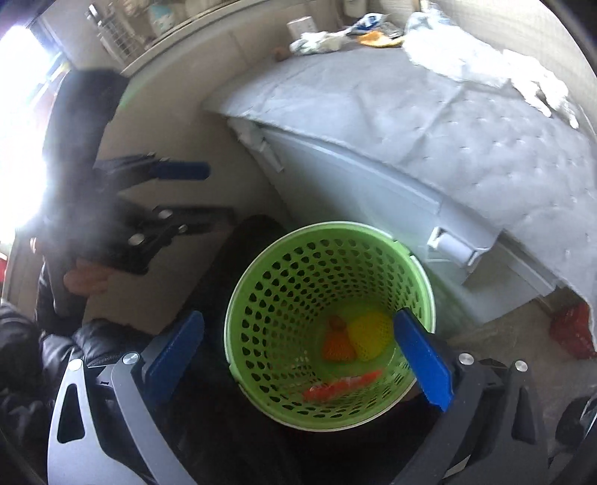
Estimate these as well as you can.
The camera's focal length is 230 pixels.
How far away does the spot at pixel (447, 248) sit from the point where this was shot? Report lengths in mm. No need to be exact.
approximately 152 mm
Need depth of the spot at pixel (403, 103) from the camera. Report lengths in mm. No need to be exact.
approximately 138 mm
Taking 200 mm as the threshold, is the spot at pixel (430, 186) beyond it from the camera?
no
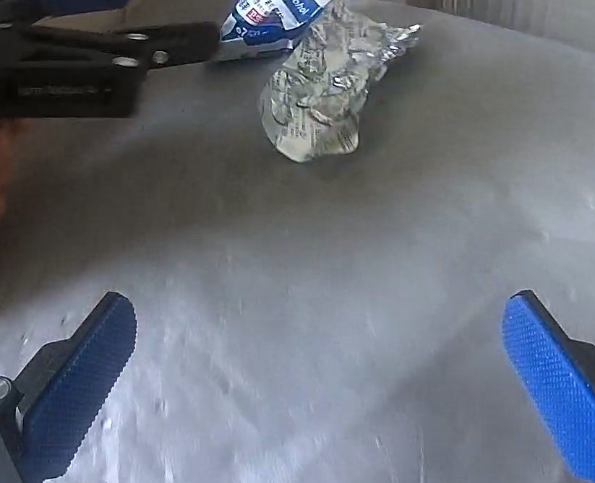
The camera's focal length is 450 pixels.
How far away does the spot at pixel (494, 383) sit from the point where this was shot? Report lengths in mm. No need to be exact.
approximately 143 mm
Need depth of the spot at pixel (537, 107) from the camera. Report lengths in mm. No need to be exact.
approximately 201 mm
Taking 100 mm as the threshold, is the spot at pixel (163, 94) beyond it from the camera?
yes
